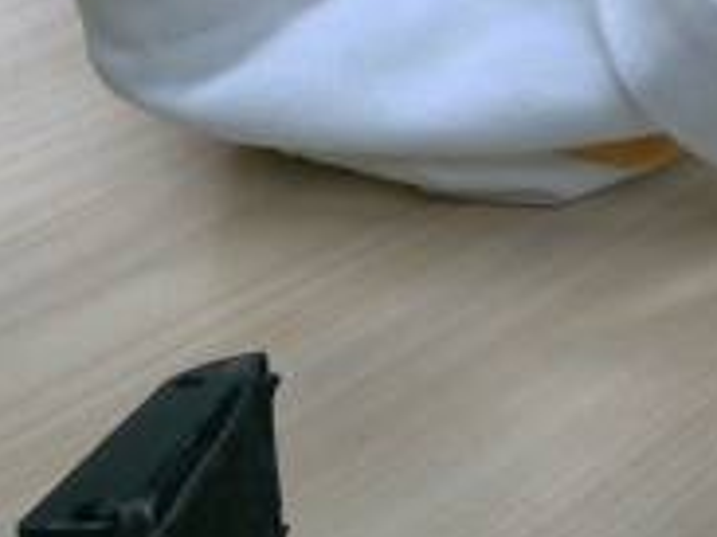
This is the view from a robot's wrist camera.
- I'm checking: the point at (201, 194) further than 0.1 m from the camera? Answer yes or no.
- Yes
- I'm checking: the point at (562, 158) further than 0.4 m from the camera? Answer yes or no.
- No
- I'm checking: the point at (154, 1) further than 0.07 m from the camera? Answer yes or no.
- Yes
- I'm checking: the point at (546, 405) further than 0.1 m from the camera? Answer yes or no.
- Yes
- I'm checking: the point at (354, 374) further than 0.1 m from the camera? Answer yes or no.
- Yes
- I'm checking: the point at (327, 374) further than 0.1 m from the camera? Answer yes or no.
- Yes
